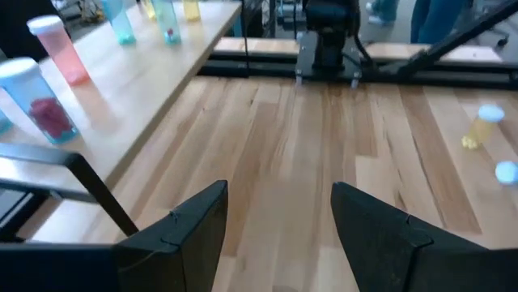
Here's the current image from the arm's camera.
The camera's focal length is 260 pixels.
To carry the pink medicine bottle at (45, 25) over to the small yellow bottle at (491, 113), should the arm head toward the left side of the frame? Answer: no
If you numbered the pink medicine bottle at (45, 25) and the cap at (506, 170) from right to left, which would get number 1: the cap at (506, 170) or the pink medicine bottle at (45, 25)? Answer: the cap
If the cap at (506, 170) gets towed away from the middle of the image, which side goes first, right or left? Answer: right
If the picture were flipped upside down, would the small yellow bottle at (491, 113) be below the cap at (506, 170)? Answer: yes
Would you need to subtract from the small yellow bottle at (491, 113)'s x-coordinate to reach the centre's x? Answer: yes
